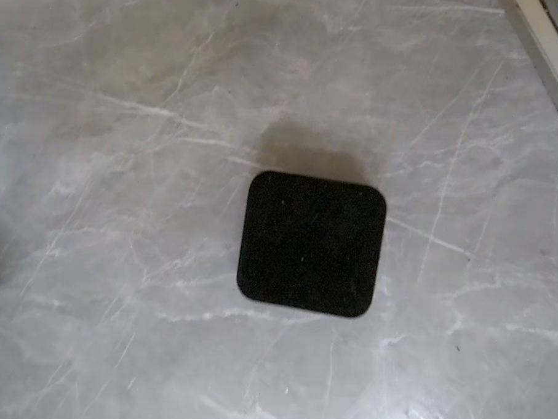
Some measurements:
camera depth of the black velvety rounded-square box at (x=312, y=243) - 0.174 m.
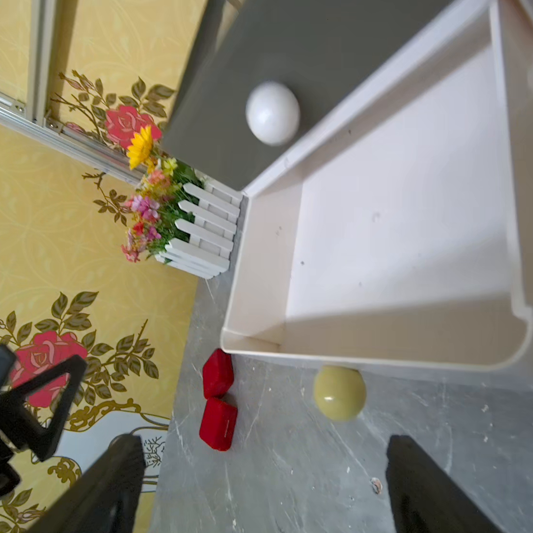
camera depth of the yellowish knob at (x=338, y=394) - 0.172 m.
